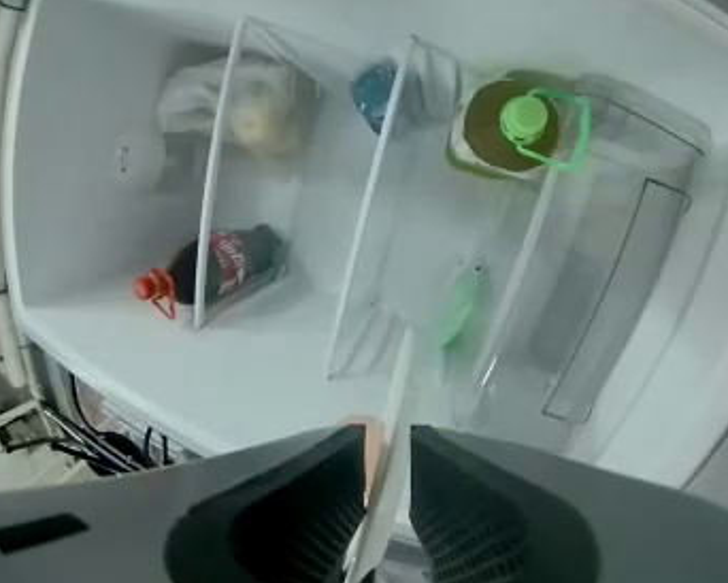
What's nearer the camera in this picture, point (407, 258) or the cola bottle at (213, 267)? The closer one is the cola bottle at (213, 267).
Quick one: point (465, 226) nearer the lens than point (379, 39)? no
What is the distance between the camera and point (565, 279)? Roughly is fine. 11 inches or so.
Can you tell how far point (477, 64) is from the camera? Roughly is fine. Roughly 11 inches.
